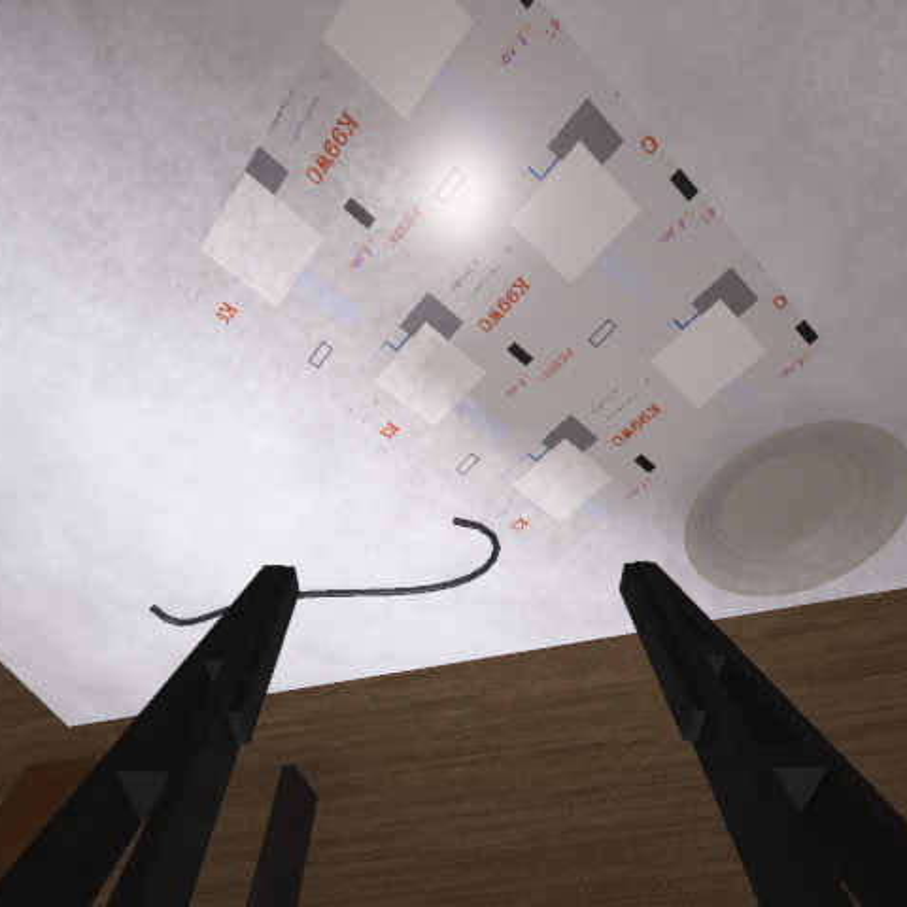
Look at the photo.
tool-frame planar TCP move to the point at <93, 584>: Left 265 millimeters, down 199 millimeters.
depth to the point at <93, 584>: 390 millimeters.
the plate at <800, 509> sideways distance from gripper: Right 238 millimeters.
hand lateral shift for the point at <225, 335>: Left 125 millimeters.
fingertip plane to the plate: 204 millimeters.
